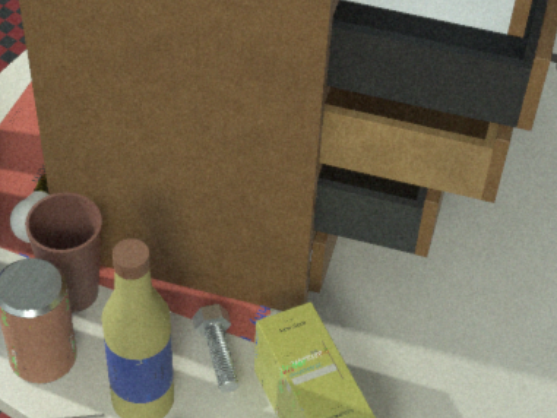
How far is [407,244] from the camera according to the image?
50.34 inches

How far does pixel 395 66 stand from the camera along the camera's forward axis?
110.9 cm

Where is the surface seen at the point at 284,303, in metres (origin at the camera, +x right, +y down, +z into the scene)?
(0.006, 0.093, 1.365)

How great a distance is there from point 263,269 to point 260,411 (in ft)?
0.447

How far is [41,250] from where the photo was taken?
1276mm

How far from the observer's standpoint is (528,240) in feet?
4.736

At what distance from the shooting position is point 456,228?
1.450 meters

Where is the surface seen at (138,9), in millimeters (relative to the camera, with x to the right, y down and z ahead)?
(-112, -159, 1105)

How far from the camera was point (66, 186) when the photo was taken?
131.4cm

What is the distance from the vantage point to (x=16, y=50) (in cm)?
247.5

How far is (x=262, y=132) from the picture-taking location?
1178 mm

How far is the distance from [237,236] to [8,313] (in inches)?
8.96

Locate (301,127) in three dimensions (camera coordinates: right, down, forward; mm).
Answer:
(20, -68, 1160)

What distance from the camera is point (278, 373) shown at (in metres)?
1.245
